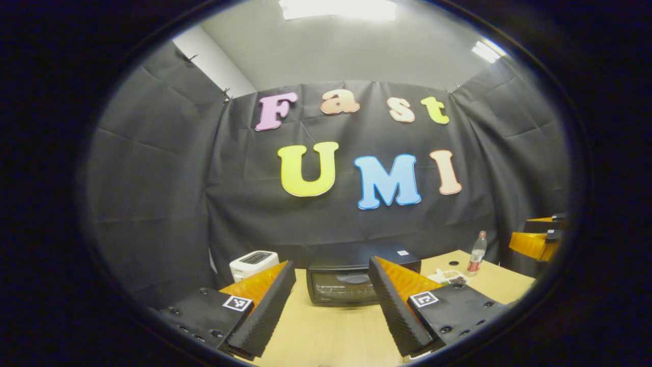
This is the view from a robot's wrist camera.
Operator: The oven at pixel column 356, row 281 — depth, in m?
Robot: 0.416 m
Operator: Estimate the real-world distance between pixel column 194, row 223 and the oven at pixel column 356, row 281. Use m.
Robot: 0.901 m
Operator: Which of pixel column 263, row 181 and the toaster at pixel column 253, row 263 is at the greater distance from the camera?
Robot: Pixel column 263, row 181
